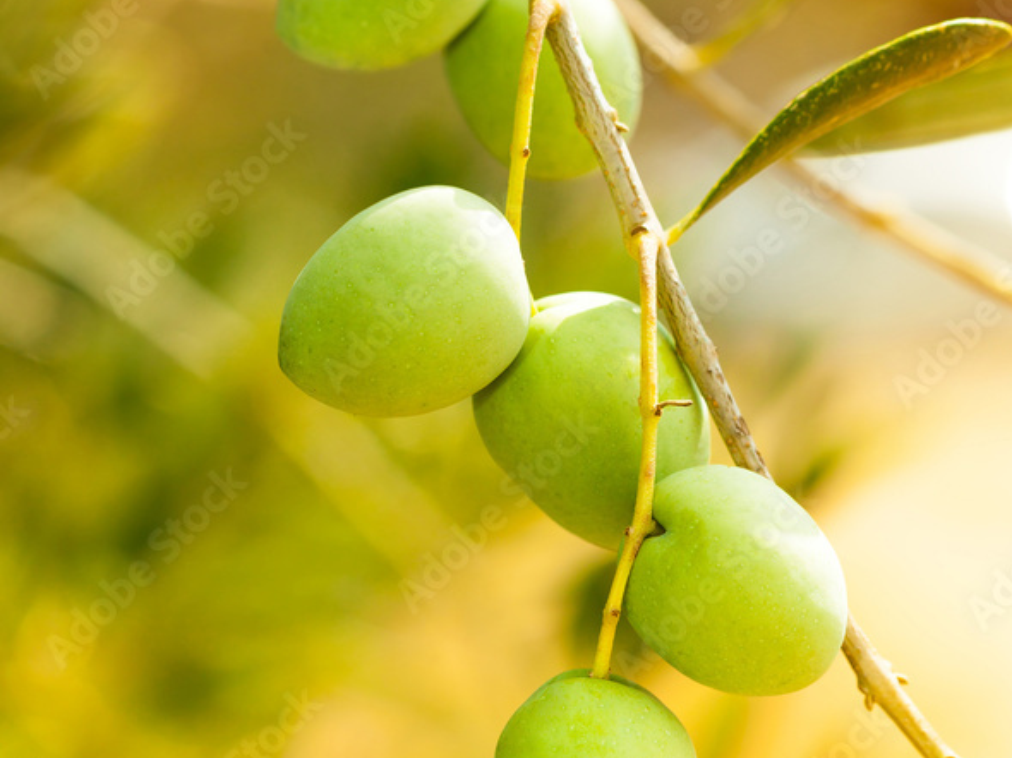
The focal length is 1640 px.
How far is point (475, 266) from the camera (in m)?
0.141
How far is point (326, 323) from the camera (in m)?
0.141
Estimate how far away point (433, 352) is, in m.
0.139
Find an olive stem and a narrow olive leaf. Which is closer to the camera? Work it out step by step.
Olive stem: at (647, 448), depth ≈ 13.5 cm
Narrow olive leaf: at (856, 96), depth ≈ 15.9 cm
Compare the depths: 13.5 < 15.9
Closer: olive stem
